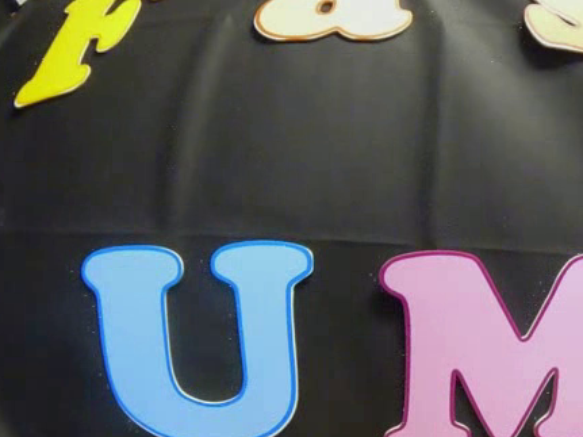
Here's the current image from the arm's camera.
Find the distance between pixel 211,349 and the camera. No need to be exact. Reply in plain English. From the viewpoint of this photo, pixel 211,349 is 51 cm away.
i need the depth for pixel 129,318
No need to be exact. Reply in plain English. Measured from the camera, pixel 129,318 is 53 cm away.
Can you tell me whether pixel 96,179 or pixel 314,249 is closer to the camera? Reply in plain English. Of pixel 314,249 and pixel 96,179, the one nearer the lens is pixel 314,249.
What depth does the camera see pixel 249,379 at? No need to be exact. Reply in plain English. In camera coordinates, pixel 249,379 has a depth of 49 cm.
